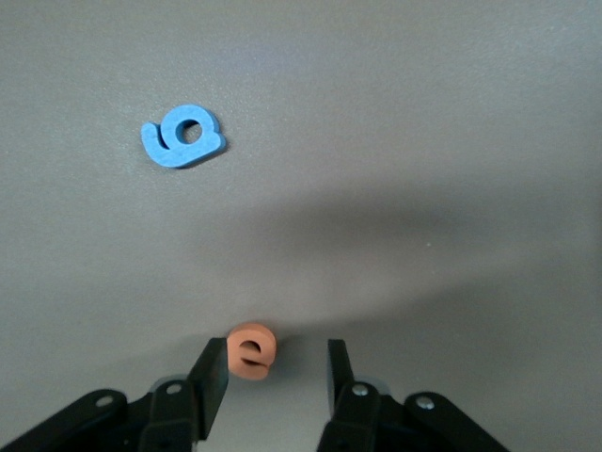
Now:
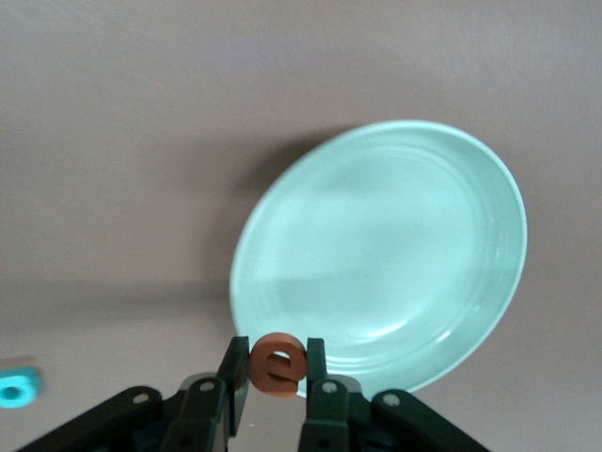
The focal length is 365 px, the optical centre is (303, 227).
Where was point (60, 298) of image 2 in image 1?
[452, 321]
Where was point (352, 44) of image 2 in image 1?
out of view
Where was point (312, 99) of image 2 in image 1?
out of view
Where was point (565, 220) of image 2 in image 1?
out of view
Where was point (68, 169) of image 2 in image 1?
[455, 158]
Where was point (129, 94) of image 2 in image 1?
[513, 52]
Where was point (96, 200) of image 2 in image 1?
[486, 187]
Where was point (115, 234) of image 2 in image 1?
[509, 226]
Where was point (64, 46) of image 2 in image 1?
[445, 20]
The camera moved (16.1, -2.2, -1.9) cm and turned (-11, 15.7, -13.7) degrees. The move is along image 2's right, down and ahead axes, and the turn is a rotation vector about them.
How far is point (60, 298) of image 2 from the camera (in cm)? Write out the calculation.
In image 1: (452, 321)
Lens distortion: small
With the camera's turn undone = (452, 321) rotated by (11, -15.7, 13.7) degrees = (327, 264)
Disparity in x = 327 - 60 = 267 px
Pixels from centre = 327 - 303 = 24 px
Depth = (focal length * move right - pixels from centre * move ahead) / disparity = (365 * 16.1 - 24 * (-1.9)) / 267 = (5876.5 - (-45.6)) / 267 = 5922.1 / 267 = 22.2 cm
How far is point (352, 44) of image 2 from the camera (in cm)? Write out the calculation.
In image 1: out of view, so can't triangulate
Depth by eye: about 20.3 cm
